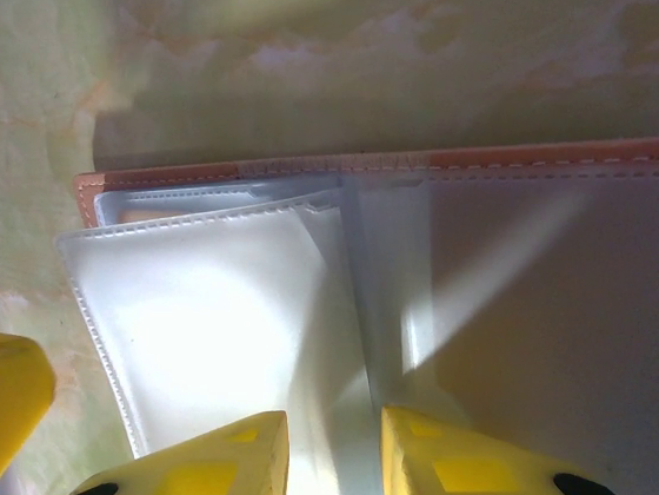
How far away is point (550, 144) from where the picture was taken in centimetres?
7.0

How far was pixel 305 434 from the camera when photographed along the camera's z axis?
0.106 meters

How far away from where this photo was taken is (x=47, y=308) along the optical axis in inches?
6.49

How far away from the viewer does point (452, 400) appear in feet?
0.286

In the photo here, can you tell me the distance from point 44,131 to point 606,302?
0.488 ft

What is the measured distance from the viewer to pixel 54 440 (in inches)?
7.79

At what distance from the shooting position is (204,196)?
0.105 metres

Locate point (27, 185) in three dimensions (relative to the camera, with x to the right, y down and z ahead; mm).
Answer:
(-98, -20, 147)

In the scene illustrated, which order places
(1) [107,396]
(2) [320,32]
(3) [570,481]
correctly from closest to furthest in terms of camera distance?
(3) [570,481]
(2) [320,32]
(1) [107,396]

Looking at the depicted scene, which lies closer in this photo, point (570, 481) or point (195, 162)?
point (570, 481)

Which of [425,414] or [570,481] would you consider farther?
[425,414]

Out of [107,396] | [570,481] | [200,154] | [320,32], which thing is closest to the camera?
[570,481]

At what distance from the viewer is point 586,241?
0.069 m

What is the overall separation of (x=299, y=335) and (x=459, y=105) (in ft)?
0.179

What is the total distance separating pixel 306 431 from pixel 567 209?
2.88 inches

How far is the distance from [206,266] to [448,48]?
0.066 meters

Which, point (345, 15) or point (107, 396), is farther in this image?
point (107, 396)

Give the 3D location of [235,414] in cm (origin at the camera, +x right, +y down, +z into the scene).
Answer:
(-2.4, 4.2, 11.5)

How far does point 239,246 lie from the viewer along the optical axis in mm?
96

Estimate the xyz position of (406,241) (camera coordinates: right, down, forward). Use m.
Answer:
(0.014, -0.001, 0.082)

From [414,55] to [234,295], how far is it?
60 mm

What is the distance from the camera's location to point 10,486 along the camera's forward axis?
247 millimetres

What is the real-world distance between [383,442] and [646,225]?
0.061 meters
